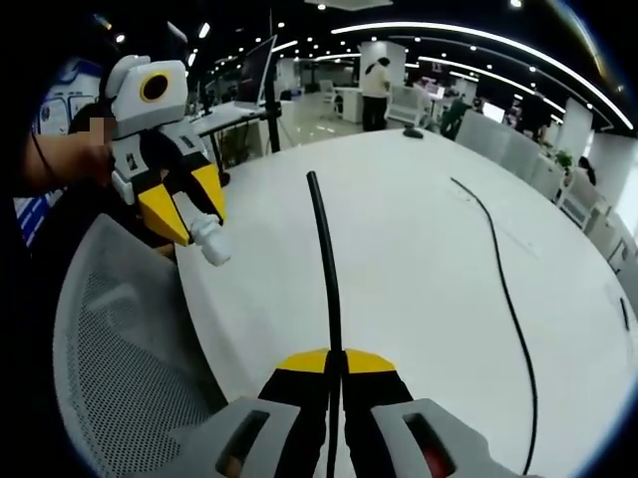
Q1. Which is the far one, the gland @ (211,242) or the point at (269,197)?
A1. The point at (269,197).

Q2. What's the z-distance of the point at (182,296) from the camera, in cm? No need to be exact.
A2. 27 cm.

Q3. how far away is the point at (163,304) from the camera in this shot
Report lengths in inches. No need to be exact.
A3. 9 in.

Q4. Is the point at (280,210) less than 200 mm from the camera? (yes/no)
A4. No.

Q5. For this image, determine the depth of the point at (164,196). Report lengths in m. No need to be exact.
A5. 0.10 m.

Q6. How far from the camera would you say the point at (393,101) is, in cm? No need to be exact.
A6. 242 cm.

